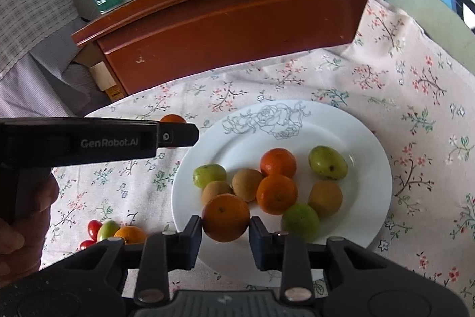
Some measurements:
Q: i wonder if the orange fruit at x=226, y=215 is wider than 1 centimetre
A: Yes
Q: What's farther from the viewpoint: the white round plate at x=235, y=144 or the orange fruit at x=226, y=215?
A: The white round plate
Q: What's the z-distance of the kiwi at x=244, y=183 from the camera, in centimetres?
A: Roughly 20.9 centimetres
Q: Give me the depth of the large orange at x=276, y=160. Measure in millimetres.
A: Roughly 209 millimetres
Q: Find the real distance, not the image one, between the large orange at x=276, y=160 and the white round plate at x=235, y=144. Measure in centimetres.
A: Roughly 7.3 centimetres
